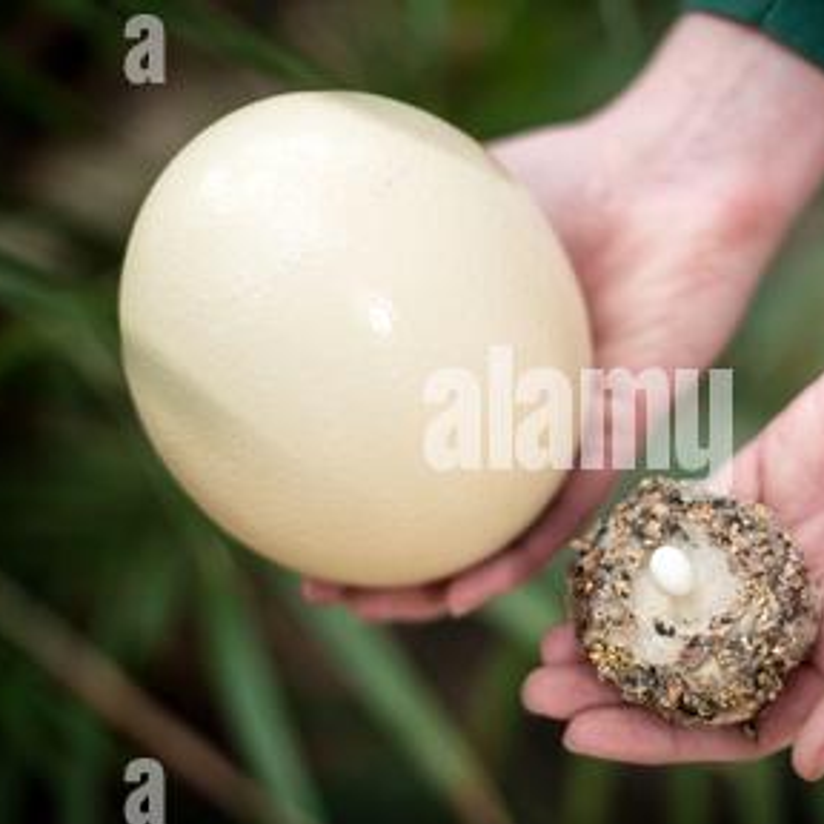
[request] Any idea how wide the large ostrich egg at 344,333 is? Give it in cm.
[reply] 12.7
